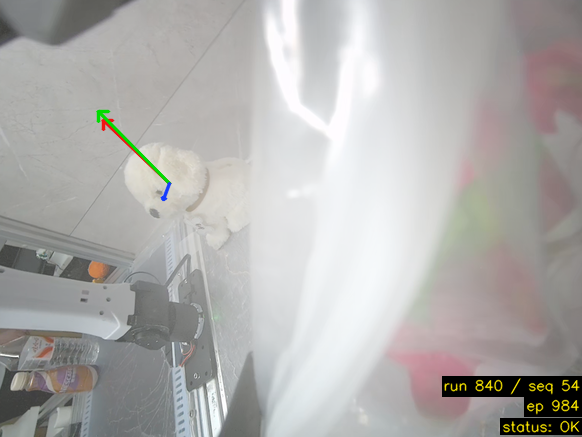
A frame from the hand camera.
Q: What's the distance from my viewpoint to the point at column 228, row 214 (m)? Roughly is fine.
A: about 0.46 meters
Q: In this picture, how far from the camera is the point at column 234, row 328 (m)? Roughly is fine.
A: about 0.42 meters
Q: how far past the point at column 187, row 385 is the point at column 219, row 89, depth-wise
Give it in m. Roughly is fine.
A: about 0.07 meters
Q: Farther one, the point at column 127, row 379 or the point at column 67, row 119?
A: the point at column 127, row 379
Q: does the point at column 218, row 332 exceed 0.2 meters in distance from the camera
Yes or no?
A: yes
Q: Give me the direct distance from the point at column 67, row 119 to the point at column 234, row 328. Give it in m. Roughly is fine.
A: about 0.47 meters
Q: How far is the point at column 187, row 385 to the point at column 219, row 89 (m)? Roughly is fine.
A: about 0.52 meters
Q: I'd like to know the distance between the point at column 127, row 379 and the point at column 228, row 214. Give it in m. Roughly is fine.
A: about 0.43 meters
